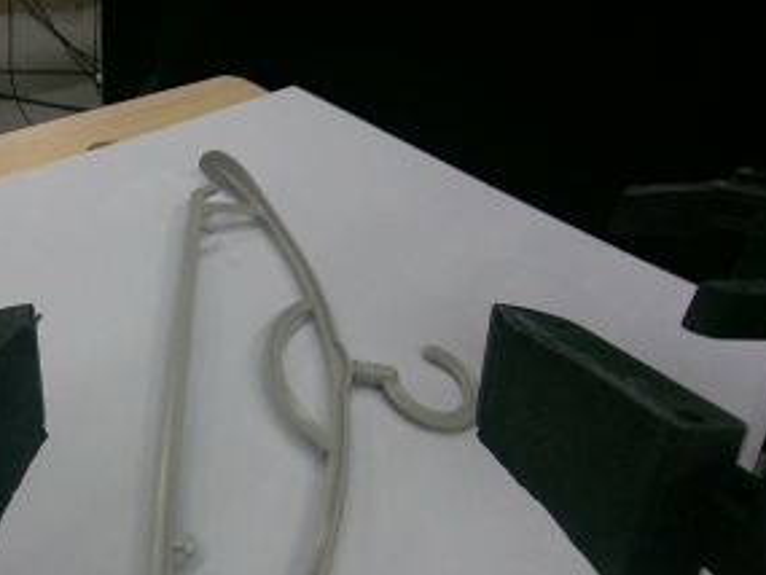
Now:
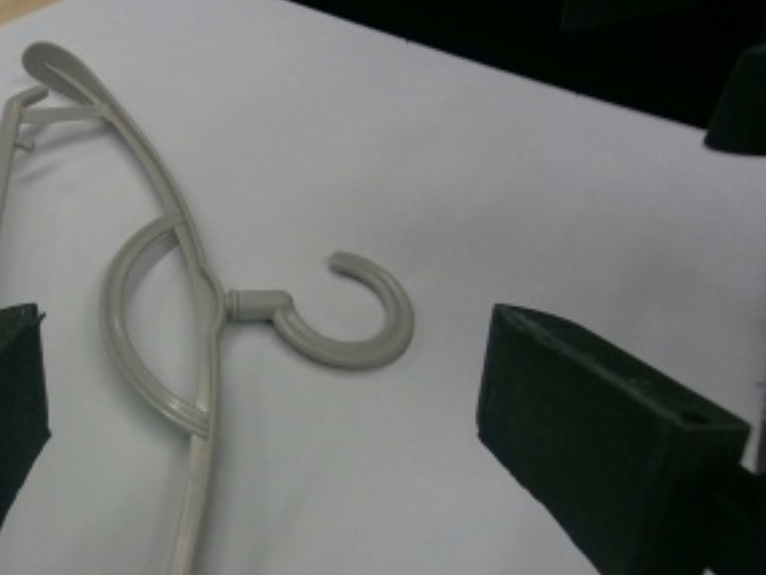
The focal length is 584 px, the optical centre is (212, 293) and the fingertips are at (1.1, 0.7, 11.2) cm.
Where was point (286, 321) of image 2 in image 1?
[393, 388]
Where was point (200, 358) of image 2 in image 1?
[332, 403]
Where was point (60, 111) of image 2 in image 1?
[226, 206]
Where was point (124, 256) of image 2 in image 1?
[281, 320]
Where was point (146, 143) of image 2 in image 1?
[291, 240]
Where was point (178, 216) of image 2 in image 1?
[316, 300]
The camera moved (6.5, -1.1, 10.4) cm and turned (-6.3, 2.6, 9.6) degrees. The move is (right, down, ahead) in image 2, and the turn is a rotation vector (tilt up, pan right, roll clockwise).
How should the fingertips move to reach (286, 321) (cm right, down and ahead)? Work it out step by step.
Same point in image 1: (393, 388)
Lens distortion: small
With the camera's turn undone = (393, 388) rotated by (6.3, -2.6, -9.6) degrees = (371, 294)
Shift in x = 371 - 286 = 85 px
Pixels from centre = 371 - 212 = 159 px
Depth = (focal length · move right - pixels from centre · move ahead) / shift = (584 · 6.5 - 159 · 10.4) / 85 = (3796 - 1653.6) / 85 = 2142.4 / 85 = 25.2 cm
Right of the camera = (x - centre x) · depth / focal length = (286 - 212) · 25.2 / 584 = 3.2 cm
Down from the camera = (y - centre y) · depth / focal length = (321 - 293) · 25.2 / 584 = 1.2 cm
Offset = (right, down, depth) - fingertips = (3.2, 1.2, 25.2) - (1.1, 0.7, 11.2) = (2.1, 0.5, 14.0) cm
Is that point where the fingertips would close? no
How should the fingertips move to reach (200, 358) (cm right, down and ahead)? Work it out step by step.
Same point in image 1: (332, 403)
Lens distortion: small
With the camera's turn undone = (332, 403) rotated by (6.3, -2.6, -9.6) degrees = (314, 318)
Shift in x = 314 - 200 = 114 px
Pixels from centre = 314 - 212 = 102 px
Depth = (focal length · move right - pixels from centre · move ahead) / shift = (584 · 6.5 - 102 · 10.4) / 114 = (3796 - 1060.8) / 114 = 2735.2 / 114 = 24.0 cm
Right of the camera = (x - centre x) · depth / focal length = (200 - 212) · 24.0 / 584 = -0.5 cm
Down from the camera = (y - centre y) · depth / focal length = (358 - 293) · 24.0 / 584 = 2.7 cm
Offset = (right, down, depth) - fingertips = (-0.5, 2.7, 24.0) - (1.1, 0.7, 11.2) = (-1.6, 2.0, 12.8) cm
Is that point where the fingertips would close? no
